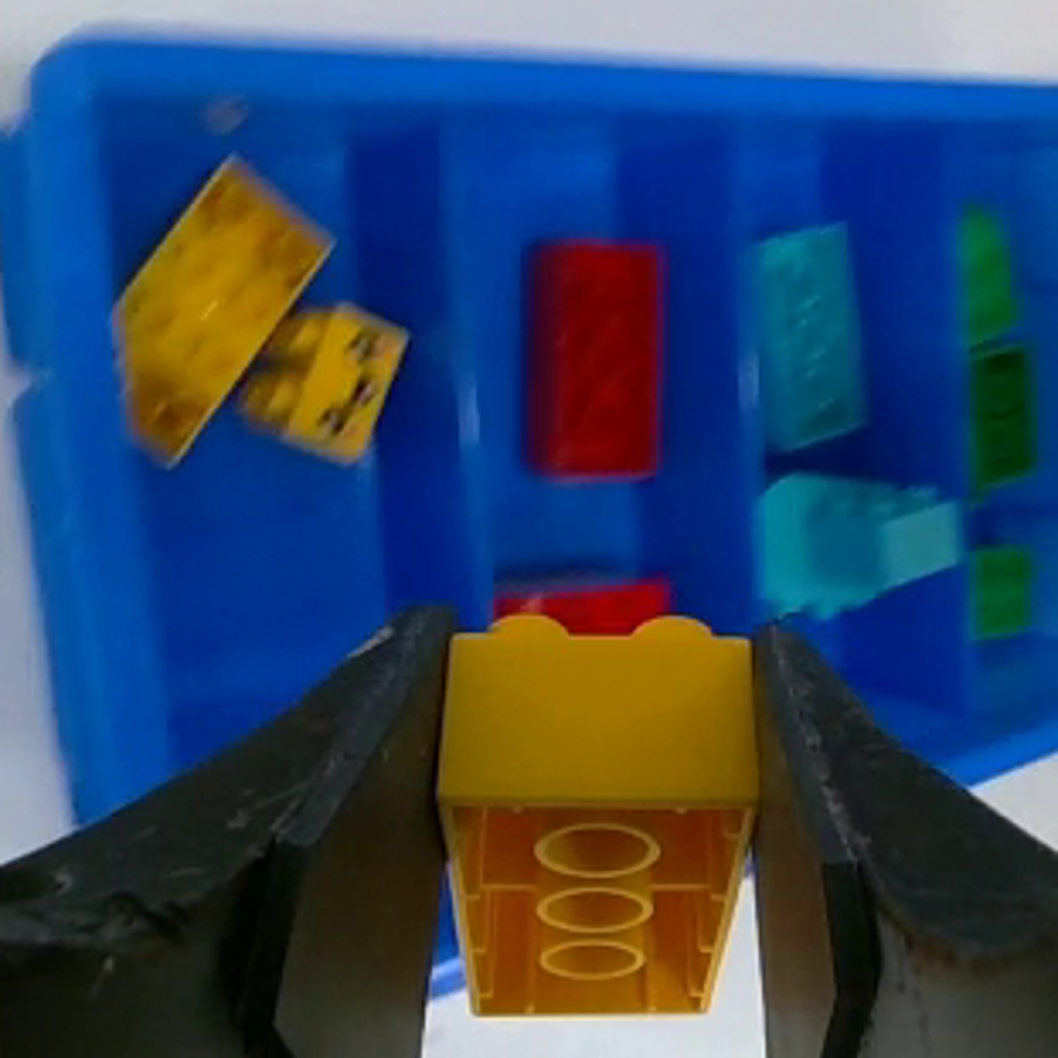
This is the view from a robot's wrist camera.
Which way should the yellow brick at 321,403 slide to get closer to the centre of the photo, left or right?
(a) right
(b) left
Answer: a
If the picture were mirrored horizontally, on which side of the red lego at 593,287 would the yellow brick at 321,403 show up, left or right?
(a) right
(b) left
Answer: a
With a dark bar growing down from the image's top, would the yellow brick at 321,403 stay uncovered longer than the yellow lego at 593,753?
(a) yes
(b) no
Answer: b
With y measured upward from the image's bottom edge, which of the yellow lego at 593,753 or the red lego at 593,287 comes first when sorting by y descending?
(a) the red lego
(b) the yellow lego
Answer: a
